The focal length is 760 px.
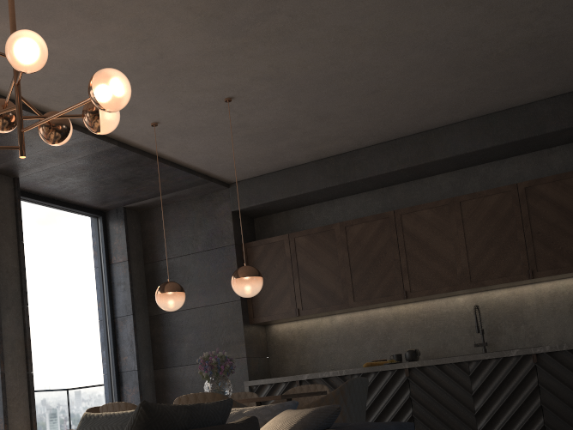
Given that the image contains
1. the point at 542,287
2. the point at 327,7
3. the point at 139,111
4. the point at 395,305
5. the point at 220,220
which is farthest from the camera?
the point at 220,220

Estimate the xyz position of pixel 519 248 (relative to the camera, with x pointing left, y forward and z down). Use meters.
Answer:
(-2.05, 6.85, 0.31)

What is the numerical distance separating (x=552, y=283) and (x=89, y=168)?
4337 mm

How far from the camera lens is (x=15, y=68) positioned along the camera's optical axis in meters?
3.49

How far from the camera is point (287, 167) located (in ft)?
25.8

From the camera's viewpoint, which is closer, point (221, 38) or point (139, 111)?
point (221, 38)

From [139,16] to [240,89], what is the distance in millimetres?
1339

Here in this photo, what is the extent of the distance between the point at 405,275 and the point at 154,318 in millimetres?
2843

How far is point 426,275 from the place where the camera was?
7.18 meters

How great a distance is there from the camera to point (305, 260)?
305 inches

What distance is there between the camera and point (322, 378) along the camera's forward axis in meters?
7.19

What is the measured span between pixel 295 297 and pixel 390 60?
2.89m

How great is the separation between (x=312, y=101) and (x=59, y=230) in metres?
3.12

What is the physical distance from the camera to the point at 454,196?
7.55 m

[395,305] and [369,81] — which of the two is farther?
[395,305]

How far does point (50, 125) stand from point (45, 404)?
12.2ft

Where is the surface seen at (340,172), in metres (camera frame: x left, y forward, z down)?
(-0.52, 7.59, -0.40)

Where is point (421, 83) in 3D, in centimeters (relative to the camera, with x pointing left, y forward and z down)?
(-104, 617, -100)

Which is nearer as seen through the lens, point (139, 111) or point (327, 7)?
point (327, 7)

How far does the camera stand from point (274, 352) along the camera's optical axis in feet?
26.6

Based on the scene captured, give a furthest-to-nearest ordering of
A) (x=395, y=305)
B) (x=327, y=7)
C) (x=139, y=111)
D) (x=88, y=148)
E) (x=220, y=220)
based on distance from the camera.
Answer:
(x=220, y=220) → (x=395, y=305) → (x=88, y=148) → (x=139, y=111) → (x=327, y=7)

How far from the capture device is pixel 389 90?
622cm

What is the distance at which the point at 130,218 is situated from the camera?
27.7ft
